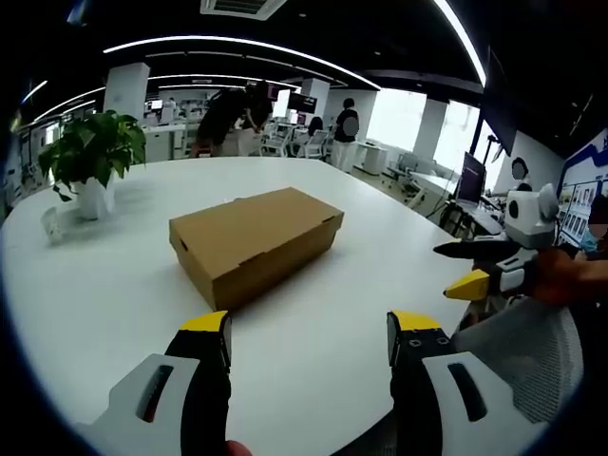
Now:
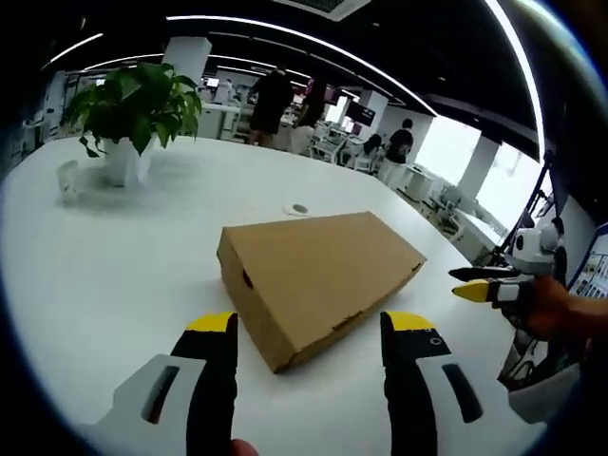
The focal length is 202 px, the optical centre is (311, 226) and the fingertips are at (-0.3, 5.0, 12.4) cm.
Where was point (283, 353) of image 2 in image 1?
[224, 299]
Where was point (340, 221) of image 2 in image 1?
[265, 198]
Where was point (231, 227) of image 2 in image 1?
[175, 218]
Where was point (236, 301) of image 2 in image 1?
[191, 278]
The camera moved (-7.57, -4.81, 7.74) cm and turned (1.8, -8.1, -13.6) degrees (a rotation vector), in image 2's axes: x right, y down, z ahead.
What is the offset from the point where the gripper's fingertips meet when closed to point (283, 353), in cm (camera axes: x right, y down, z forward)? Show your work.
In image 1: (224, 299)
Lens distortion: too large to triangulate
Depth ≈ 14.3 cm
Right of the camera ≈ -2.3 cm
Down from the camera ≈ 10.6 cm
From the fingertips = (right, down, depth) - fingertips = (-2.3, 10.6, 14.3) - (-0.3, 5.0, 12.4) = (-2.0, 5.6, 1.9) cm
Between the fingers? no
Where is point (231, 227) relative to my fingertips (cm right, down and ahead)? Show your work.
In image 1: (175, 218)
Lens distortion: too large to triangulate
Depth ≈ 21.9 cm
Right of the camera ≈ -9.2 cm
Down from the camera ≈ 0.1 cm
From the fingertips = (right, down, depth) - fingertips = (-9.2, 0.1, 21.9) - (-0.3, 5.0, 12.4) = (-8.9, -4.9, 9.5) cm
Between the fingers? no
